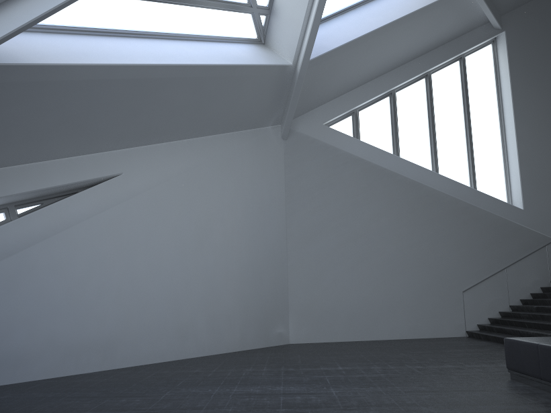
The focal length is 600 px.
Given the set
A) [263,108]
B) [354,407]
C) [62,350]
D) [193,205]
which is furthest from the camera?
[263,108]

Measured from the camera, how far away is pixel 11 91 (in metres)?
8.73

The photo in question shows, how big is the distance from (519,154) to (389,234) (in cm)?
523

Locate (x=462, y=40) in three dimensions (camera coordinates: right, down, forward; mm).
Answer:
(5916, -5252, 18828)

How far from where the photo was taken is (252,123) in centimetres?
1532

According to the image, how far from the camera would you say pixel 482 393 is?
24.1 feet

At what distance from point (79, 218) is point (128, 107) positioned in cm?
227

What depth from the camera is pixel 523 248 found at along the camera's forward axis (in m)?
18.2

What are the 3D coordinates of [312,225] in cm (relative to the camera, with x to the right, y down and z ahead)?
(103, 54, 1655)

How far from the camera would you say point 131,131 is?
11.6 meters

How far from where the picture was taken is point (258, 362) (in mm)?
11336

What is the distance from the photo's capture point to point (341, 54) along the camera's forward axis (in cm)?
1587

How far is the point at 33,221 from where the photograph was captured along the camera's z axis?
9.72 metres

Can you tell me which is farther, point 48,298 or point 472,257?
point 472,257

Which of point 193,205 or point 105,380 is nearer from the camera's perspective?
point 105,380

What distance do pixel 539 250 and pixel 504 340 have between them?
10.9 metres

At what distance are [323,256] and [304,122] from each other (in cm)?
385

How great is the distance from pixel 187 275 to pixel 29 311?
386 centimetres

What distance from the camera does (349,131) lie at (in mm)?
17971

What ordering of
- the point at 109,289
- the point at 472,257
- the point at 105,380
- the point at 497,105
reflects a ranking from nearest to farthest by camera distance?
the point at 105,380
the point at 109,289
the point at 472,257
the point at 497,105

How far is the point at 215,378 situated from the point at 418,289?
9.32 m

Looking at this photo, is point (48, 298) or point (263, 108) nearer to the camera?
point (48, 298)

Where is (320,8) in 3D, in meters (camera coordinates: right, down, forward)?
(1.03, -4.52, 13.48)
